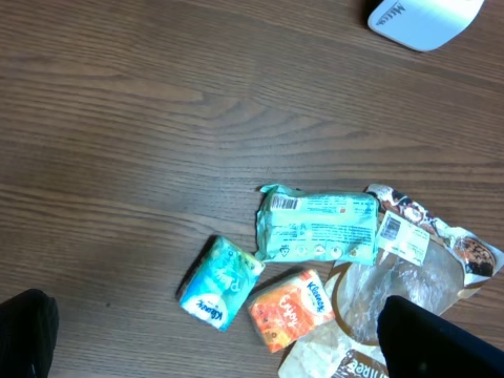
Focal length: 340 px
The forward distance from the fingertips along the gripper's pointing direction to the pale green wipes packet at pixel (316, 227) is 21.1 cm.
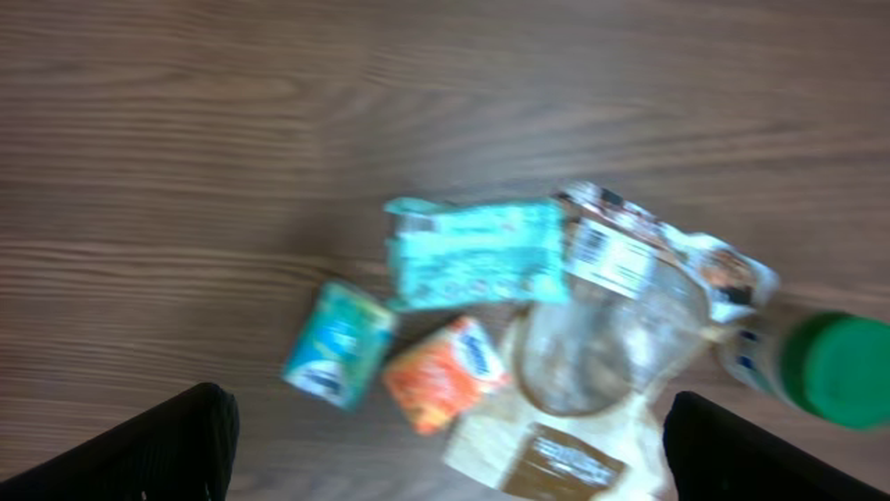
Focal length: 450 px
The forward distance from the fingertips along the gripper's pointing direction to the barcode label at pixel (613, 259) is 19.6 cm.
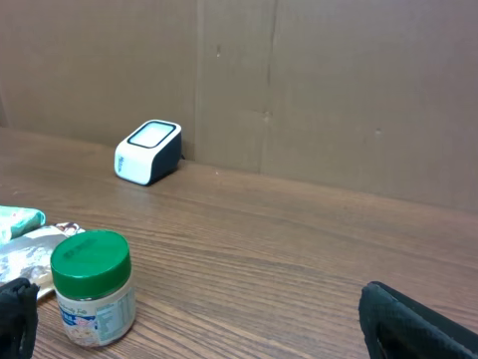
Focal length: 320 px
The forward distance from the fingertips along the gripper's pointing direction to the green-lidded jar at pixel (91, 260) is 14.3 cm.
